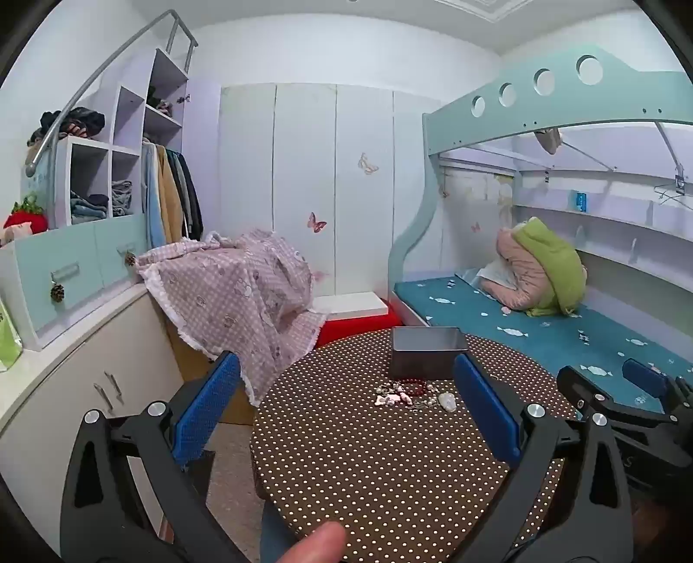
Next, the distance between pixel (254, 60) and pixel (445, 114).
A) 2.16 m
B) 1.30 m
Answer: B) 1.30 m
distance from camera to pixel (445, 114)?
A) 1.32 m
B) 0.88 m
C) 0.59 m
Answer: A) 1.32 m
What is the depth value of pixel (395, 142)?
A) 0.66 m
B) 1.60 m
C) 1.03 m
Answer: B) 1.60 m
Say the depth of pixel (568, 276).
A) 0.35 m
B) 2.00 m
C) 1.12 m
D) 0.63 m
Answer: C) 1.12 m
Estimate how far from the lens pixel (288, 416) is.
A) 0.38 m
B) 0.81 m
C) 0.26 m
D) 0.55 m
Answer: A) 0.38 m
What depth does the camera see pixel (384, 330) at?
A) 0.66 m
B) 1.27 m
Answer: A) 0.66 m
